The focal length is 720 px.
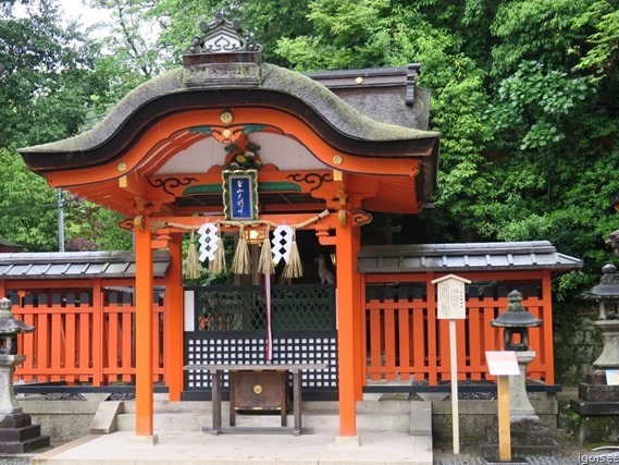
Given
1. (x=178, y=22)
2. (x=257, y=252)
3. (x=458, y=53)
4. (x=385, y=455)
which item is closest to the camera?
(x=385, y=455)

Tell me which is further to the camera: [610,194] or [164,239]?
[610,194]

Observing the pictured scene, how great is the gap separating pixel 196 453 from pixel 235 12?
16679mm

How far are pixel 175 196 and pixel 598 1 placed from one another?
10.8 m

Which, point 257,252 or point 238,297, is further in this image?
point 257,252

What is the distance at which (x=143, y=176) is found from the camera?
887 cm

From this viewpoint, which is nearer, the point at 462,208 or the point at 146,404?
the point at 146,404

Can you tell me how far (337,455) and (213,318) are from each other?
9.98 ft

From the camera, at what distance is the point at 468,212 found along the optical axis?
643 inches

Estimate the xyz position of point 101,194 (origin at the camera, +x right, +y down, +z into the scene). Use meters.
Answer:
(-2.64, -0.48, 9.17)

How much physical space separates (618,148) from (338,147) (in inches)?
404

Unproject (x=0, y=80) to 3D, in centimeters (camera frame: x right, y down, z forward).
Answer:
(-1082, -533, 2521)

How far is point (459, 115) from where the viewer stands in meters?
16.3

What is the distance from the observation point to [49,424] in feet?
32.8

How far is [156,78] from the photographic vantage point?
806 cm

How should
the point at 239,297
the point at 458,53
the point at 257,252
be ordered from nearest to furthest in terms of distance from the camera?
the point at 239,297, the point at 257,252, the point at 458,53

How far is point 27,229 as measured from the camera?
22082mm

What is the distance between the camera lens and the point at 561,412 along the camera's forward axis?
11.2m

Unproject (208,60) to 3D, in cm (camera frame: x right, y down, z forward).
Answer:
(-111, -189, 794)

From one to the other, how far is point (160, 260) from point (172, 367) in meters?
1.47

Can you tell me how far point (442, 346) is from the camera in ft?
31.4

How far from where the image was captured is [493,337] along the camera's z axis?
9.52 metres

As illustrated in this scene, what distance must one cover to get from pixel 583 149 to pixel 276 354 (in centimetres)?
975
